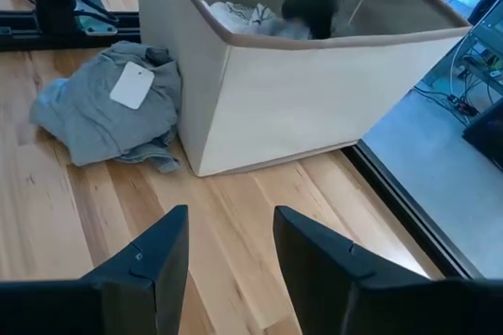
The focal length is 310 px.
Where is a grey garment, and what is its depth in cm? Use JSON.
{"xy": [105, 131], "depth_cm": 33.5}
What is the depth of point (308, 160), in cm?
46.4
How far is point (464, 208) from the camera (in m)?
1.766
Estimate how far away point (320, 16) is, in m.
0.310
